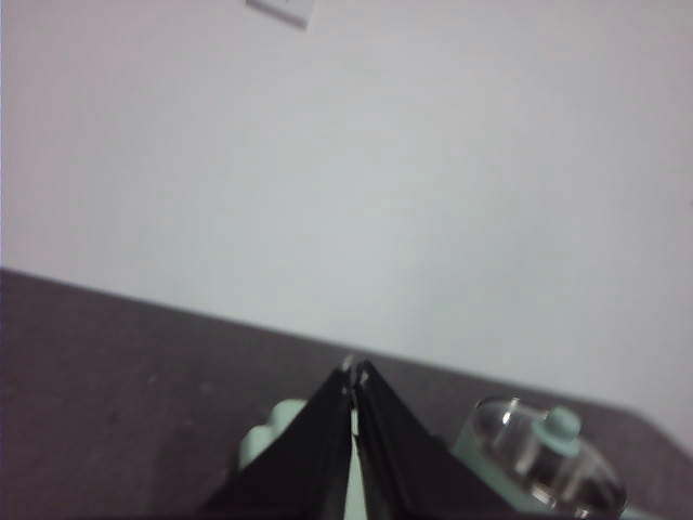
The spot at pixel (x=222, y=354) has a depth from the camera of 28 inches.
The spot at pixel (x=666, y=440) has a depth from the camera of 39 inches.
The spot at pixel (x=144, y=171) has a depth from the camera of 28 inches.
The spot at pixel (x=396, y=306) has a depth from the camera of 35 inches.
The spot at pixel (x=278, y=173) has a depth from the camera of 29 inches.
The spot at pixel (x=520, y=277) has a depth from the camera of 36 inches.
